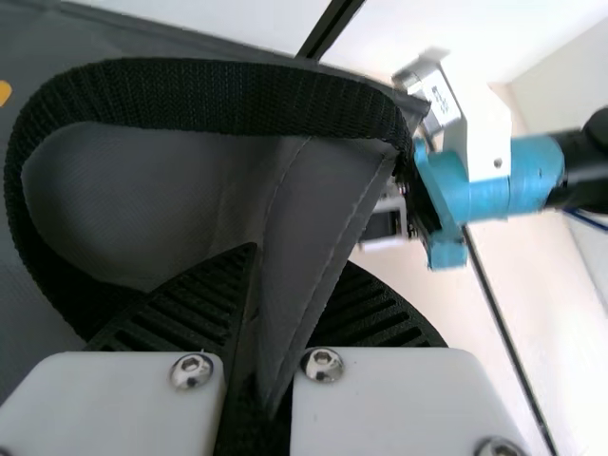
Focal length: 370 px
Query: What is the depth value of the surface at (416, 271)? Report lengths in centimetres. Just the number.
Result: 46.1
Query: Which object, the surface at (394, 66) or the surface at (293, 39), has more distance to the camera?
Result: surface at (394, 66)
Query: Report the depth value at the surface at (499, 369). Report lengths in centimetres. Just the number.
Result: 47.6
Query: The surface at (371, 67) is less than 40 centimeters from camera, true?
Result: No
